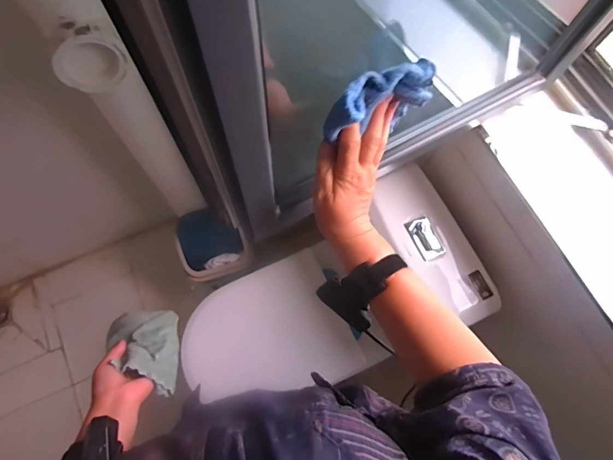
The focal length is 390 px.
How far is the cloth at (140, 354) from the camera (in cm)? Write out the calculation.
Edges: (166, 310), (166, 397)
Real size ≈ 13.4 cm
Size in pixels = 397 - 310 = 87 px
Depth = focal length · real size / size in pixels = 390 · 13.4 / 87 = 60.1 cm
